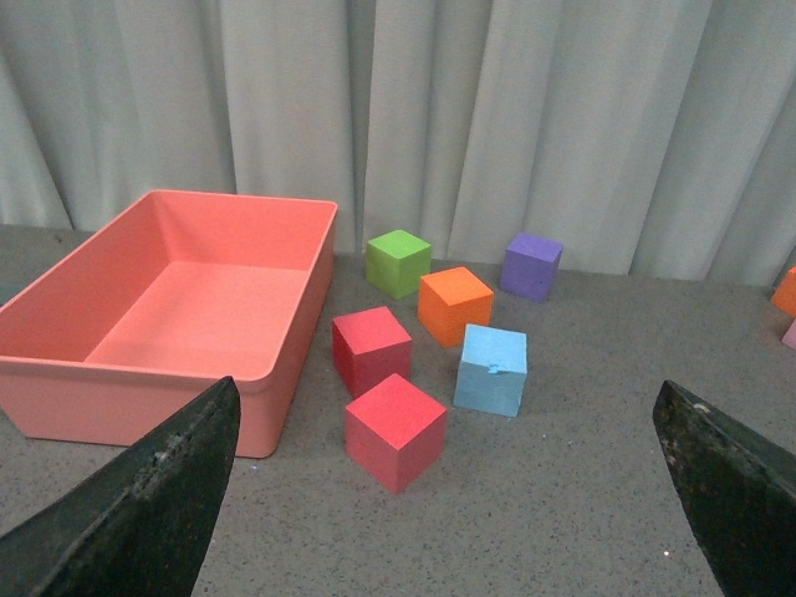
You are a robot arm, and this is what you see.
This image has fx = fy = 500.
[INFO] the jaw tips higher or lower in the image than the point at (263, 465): higher
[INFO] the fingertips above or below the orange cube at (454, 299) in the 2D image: below
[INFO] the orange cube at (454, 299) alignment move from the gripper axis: right: 5.1 cm; down: 19.3 cm
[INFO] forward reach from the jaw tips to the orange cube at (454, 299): 38.5 cm
